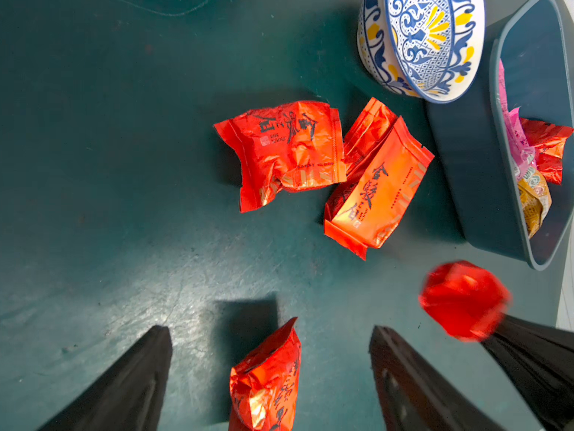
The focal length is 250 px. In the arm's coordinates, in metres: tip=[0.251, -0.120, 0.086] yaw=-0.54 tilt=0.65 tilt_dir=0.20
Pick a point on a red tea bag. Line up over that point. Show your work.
Red tea bag: at (286, 140)
Going straight down, the gripper lands at: (215, 279)
Gap right in the picture ≈ 0.038 m
Gap up in the picture ≈ 0.083 m
Picture right, in the arm's axes = (cos(yaw), sin(yaw)) = (cos(-0.54), sin(-0.54)) = (0.858, -0.514)
Picture up, in the arm's axes = (-sin(yaw), cos(yaw)) = (0.514, 0.858)
Move = gap right * picture right + gap up * picture up = 0.038 * (0.858, -0.514) + 0.083 * (0.514, 0.858) = (0.075, 0.052) m
New position = tip + move = (0.251, -0.120) + (0.075, 0.052) = (0.326, -0.068) m
Length of the move = sqrt(0.075^2 + 0.052^2) = 0.091 m
Lined up before the move (within 0.02 m)? 0.091 >= 0.02, so no
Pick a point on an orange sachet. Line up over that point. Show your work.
Orange sachet: at (365, 206)
Going straight down, the gripper lands at: (215, 279)
Gap right in the picture ≈ 0.110 m
Gap up in the picture ≈ 0.042 m
Picture right, in the arm's axes = (cos(yaw), sin(yaw)) = (cos(-0.54), sin(-0.54)) = (0.858, -0.514)
Picture up, in the arm's axes = (-sin(yaw), cos(yaw)) = (0.514, 0.858)
Move = gap right * picture right + gap up * picture up = 0.110 * (0.858, -0.514) + 0.042 * (0.514, 0.858) = (0.116, -0.021) m
New position = tip + move = (0.251, -0.120) + (0.116, -0.021) = (0.367, -0.141) m
Length of the move = sqrt(0.116^2 + (-0.021)^2) = 0.118 m
Lined up before the move (within 0.02 m)? 0.118 >= 0.02, so no
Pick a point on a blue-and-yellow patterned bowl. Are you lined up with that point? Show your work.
Blue-and-yellow patterned bowl: at (420, 26)
Going straight down, the gripper lands at: (215, 279)
Gap right in the picture ≈ 0.178 m
Gap up in the picture ≈ 0.187 m
Picture right, in the arm's axes = (cos(yaw), sin(yaw)) = (cos(-0.54), sin(-0.54)) = (0.858, -0.514)
Picture up, in the arm's axes = (-sin(yaw), cos(yaw)) = (0.514, 0.858)
Move = gap right * picture right + gap up * picture up = 0.178 * (0.858, -0.514) + 0.187 * (0.514, 0.858) = (0.249, 0.069) m
New position = tip + move = (0.251, -0.120) + (0.249, 0.069) = (0.500, -0.051) m
Length of the move = sqrt(0.249^2 + 0.069^2) = 0.258 m
Lined up (within 0.02 m)? 0.258 >= 0.02, so no
